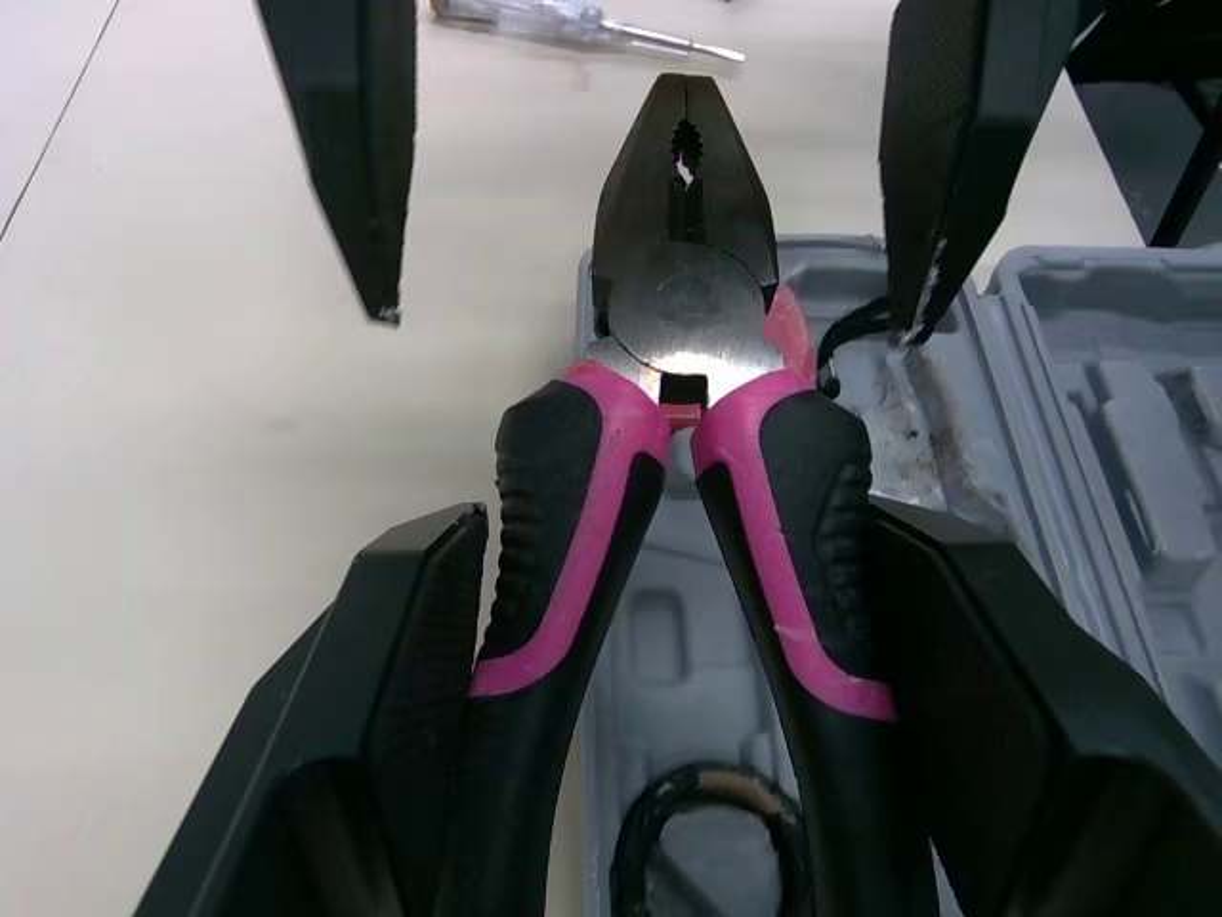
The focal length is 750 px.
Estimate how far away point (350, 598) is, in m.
0.067
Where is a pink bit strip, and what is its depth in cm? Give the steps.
Pixel: (634, 425)
Edge pixels: (535, 681), (625, 379)
Size in pixels = sqrt((625 - 535)^2 + (681 - 379)^2) = 315 px
Actual size: about 3.6 cm
Depth = focal length * actual size / size in pixels = 750 * 3.6 / 315 = 8.6 cm
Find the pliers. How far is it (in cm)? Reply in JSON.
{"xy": [680, 354], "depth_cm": 9.3}
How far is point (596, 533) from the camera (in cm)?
8.2
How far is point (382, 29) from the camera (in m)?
0.093
